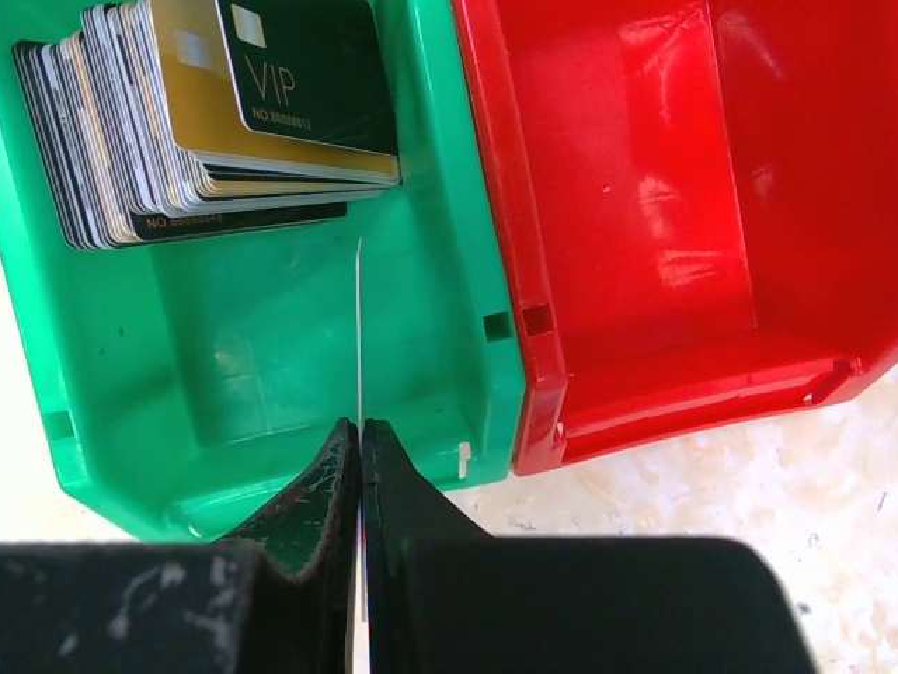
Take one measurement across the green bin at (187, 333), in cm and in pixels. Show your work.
True size ≈ 12.0 cm
Edge pixels: (8, 282), (483, 187)
Size in the image = sqrt((483 - 8)^2 + (282 - 187)^2) = 484 px
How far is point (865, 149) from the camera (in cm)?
15.4
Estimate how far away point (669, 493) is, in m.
0.233
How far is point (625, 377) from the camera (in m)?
0.202
